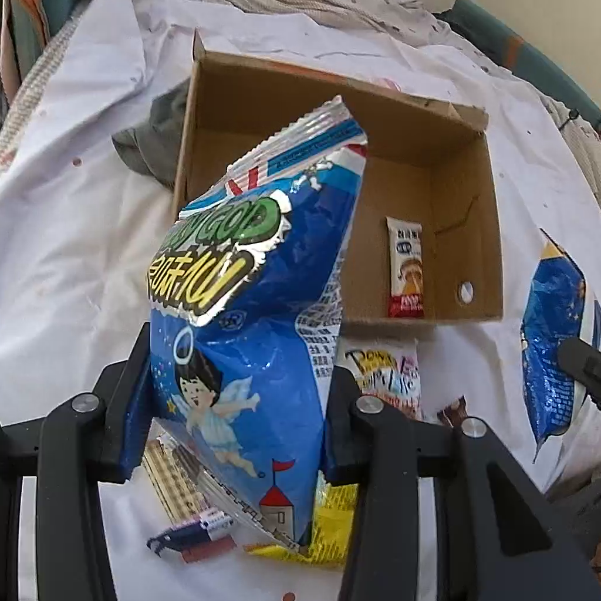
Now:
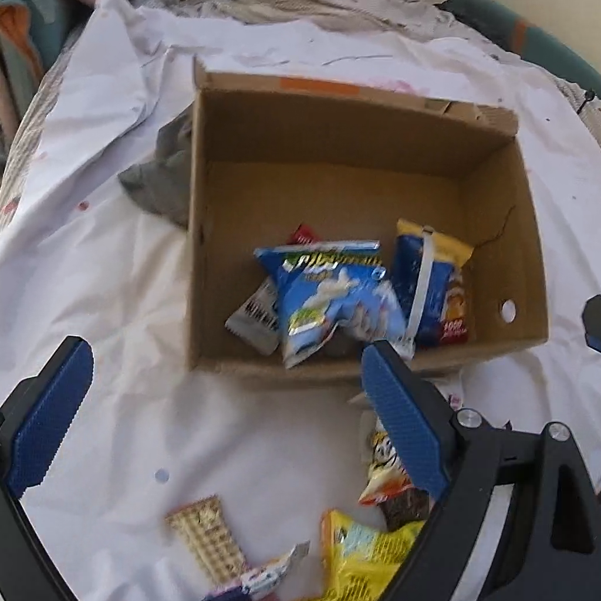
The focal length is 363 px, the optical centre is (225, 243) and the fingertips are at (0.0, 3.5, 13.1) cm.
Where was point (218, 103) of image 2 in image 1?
[212, 75]
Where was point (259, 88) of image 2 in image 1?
[252, 65]
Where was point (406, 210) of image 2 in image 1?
[377, 191]
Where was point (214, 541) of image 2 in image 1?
[175, 476]
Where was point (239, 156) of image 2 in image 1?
[227, 127]
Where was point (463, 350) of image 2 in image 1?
[419, 323]
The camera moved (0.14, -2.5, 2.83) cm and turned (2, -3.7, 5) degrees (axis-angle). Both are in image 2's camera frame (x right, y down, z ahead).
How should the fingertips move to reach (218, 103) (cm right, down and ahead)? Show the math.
Same point in image 1: (212, 75)
Lens distortion: too large to triangulate
Depth ≈ 24.4 cm
Right of the camera ≈ -0.5 cm
Down from the camera ≈ -9.9 cm
Offset = (right, down, depth) − fingertips = (-0.5, -9.9, 24.4) − (0.0, 3.5, 13.1) = (-0.5, -13.4, 11.3) cm
Would closing now pinch that exact spot? no
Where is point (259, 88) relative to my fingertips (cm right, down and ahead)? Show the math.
Same point in image 1: (252, 65)
Lens distortion: too large to triangulate
Depth ≈ 22.9 cm
Right of the camera ≈ 2.3 cm
Down from the camera ≈ -10.5 cm
Offset = (right, down, depth) − fingertips = (2.3, -10.5, 22.9) − (0.0, 3.5, 13.1) = (2.3, -14.0, 9.8) cm
Would closing now pinch that exact spot? no
